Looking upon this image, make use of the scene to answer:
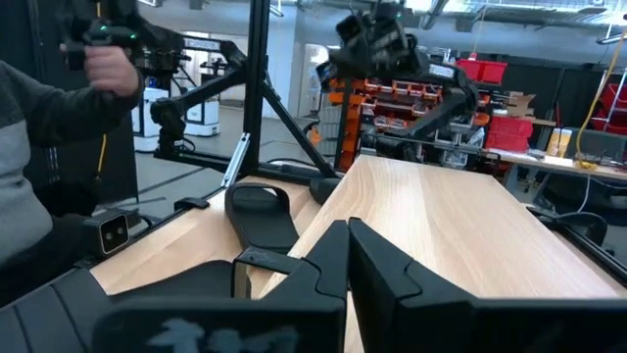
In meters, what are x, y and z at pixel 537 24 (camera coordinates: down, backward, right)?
(-1.637, -3.347, 2.363)

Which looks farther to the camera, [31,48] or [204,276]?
[31,48]

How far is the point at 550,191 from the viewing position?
2.132 metres

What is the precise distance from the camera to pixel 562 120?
3230 millimetres

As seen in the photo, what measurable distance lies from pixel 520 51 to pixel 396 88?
2.367 metres

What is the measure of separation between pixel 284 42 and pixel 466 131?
2.777 m

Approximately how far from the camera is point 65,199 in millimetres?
808

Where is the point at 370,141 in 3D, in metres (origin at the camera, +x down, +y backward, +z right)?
(-0.240, -2.119, 0.367)

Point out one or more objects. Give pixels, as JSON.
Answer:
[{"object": "grey sleeve", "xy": [44, 128]}]

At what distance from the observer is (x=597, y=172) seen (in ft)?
5.502

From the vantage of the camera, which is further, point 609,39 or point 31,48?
point 609,39

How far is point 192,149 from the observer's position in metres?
0.855

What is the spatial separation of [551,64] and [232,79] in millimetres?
3748

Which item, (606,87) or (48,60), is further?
(606,87)

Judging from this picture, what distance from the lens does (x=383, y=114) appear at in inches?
81.66

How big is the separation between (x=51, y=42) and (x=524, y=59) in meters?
4.005

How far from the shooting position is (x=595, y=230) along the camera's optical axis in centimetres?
63.8

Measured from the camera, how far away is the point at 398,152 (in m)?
0.706
